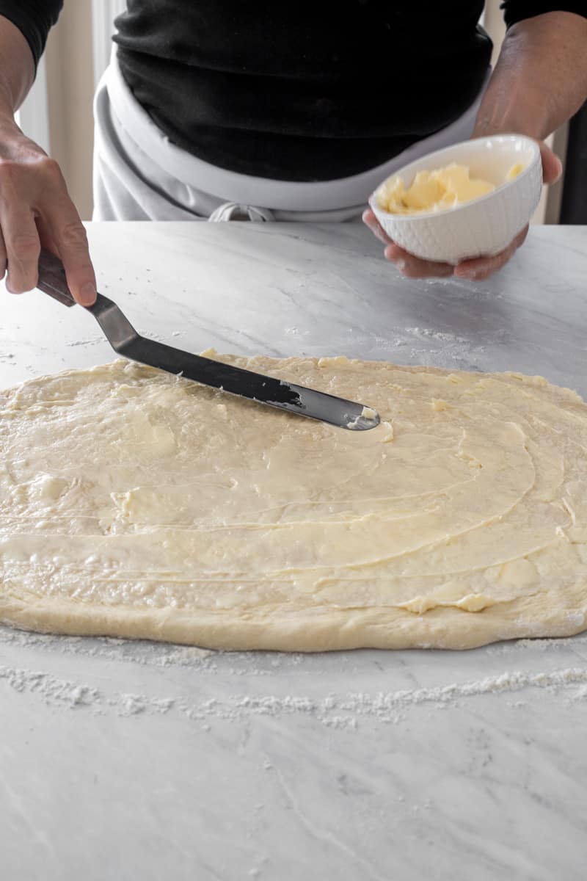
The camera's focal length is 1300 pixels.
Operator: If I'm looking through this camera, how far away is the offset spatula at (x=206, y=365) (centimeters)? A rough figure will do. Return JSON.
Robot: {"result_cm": 93}
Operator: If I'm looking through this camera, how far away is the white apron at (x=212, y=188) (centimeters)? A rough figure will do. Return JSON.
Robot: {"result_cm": 120}
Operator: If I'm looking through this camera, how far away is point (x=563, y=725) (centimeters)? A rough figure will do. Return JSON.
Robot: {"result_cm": 71}
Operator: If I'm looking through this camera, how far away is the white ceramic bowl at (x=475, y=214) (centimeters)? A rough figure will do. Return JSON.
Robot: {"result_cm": 93}
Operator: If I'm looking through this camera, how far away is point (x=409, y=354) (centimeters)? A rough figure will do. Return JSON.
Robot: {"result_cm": 105}
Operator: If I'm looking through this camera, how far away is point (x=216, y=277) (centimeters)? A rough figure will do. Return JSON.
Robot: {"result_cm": 116}
